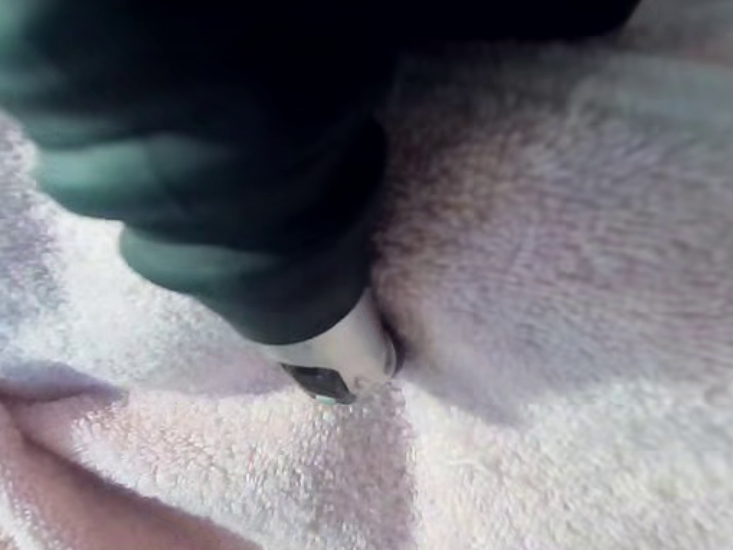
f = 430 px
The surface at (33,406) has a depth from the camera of 111 millimeters.
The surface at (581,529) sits 86 millimeters from the camera.
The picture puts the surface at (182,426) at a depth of 105 millimeters.
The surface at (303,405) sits 102 millimeters from the camera.
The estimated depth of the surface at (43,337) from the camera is 98 millimeters.
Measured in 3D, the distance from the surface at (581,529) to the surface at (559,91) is 91 millimeters.
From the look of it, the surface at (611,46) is 90 millimeters from the camera.
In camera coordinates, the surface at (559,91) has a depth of 91 millimeters.
